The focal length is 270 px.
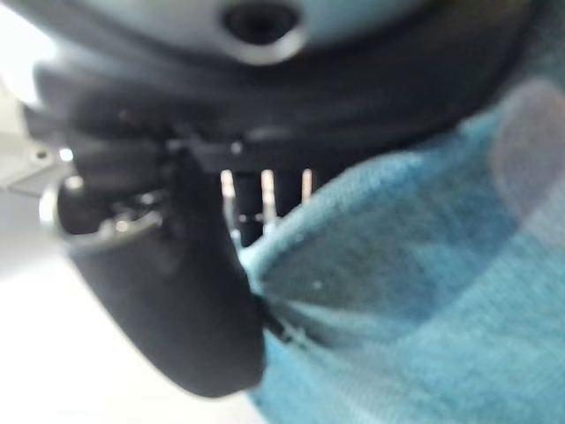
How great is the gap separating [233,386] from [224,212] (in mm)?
66

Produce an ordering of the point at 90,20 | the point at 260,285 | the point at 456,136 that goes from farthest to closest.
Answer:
the point at 260,285
the point at 456,136
the point at 90,20

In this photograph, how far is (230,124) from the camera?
5.6 cm

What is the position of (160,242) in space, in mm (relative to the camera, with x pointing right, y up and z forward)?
(-28, -5, 61)

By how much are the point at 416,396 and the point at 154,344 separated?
86mm

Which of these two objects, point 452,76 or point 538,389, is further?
point 538,389

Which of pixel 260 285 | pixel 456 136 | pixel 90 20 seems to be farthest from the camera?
pixel 260 285

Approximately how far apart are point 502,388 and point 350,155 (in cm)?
9.0

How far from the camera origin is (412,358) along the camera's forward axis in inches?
3.43

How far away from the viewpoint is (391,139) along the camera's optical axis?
61 mm

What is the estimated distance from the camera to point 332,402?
3.91 inches

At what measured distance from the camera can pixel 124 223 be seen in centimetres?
6.0

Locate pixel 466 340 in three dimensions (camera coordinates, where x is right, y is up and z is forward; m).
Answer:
(0.057, -0.037, 0.082)

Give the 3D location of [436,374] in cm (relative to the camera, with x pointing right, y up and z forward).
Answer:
(5.1, -5.0, 8.7)

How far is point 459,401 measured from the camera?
8.9 cm

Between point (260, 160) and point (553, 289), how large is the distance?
3.28 inches

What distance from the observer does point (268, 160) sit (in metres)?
0.068

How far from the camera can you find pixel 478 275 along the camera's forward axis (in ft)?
0.247

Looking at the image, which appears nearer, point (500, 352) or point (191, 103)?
point (191, 103)

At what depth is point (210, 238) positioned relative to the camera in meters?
0.071

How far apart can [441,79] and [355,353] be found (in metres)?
0.081

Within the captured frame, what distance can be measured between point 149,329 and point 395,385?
0.080 meters

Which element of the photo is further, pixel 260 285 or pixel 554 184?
pixel 260 285
